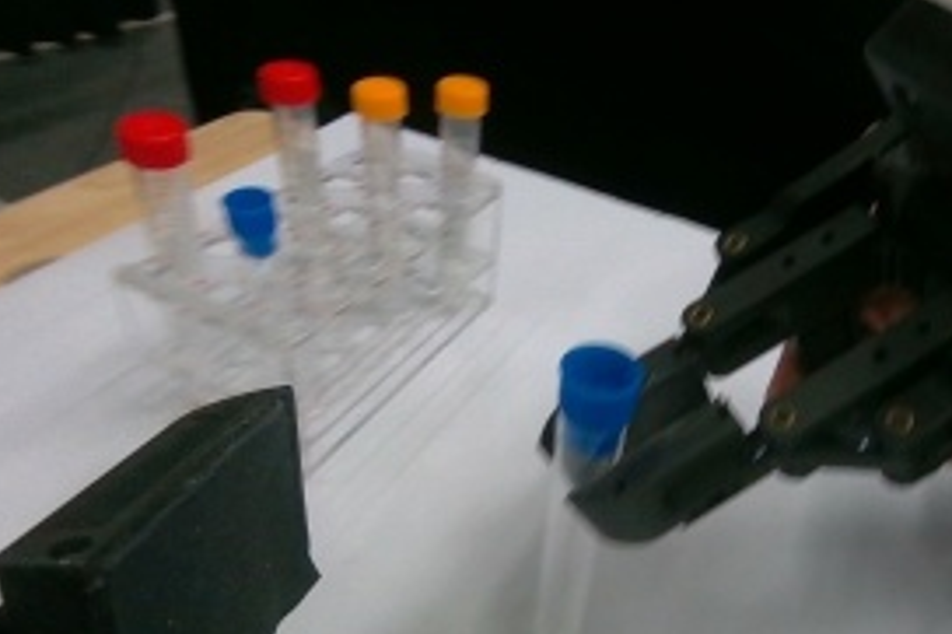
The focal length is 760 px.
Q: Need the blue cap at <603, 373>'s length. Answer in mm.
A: Approx. 22 millimetres.
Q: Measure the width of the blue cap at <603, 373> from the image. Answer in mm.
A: Approx. 15 millimetres.
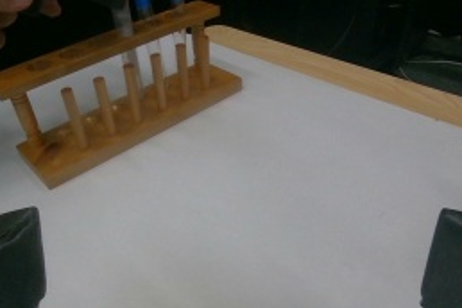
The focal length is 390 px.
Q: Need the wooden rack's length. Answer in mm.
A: Approx. 199 millimetres.
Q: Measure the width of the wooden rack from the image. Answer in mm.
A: Approx. 101 millimetres.
